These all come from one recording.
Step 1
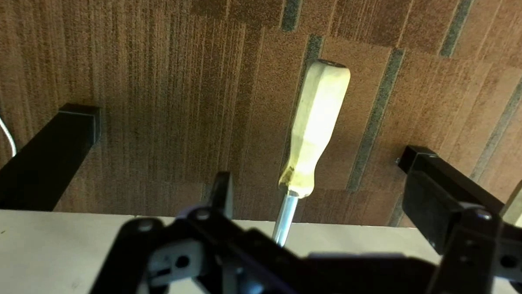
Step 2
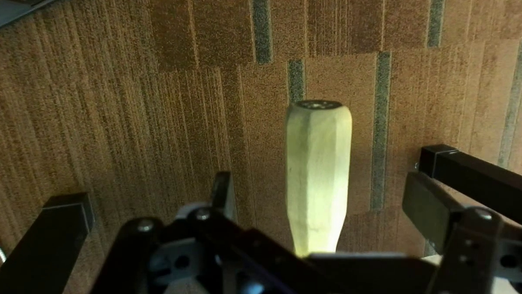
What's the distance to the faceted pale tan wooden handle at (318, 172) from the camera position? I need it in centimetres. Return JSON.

{"answer_cm": 16.9}

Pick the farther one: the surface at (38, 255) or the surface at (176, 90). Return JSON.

{"answer": "surface at (176, 90)"}

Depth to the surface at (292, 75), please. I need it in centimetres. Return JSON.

{"answer_cm": 102.6}

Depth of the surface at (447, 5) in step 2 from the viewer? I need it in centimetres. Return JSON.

{"answer_cm": 110.3}

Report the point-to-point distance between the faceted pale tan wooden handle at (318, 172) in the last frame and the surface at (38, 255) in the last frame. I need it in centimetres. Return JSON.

{"answer_cm": 76.8}

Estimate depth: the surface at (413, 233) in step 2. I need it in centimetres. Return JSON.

{"answer_cm": 140.1}

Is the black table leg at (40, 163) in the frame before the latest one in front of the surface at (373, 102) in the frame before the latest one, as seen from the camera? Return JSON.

{"answer": true}

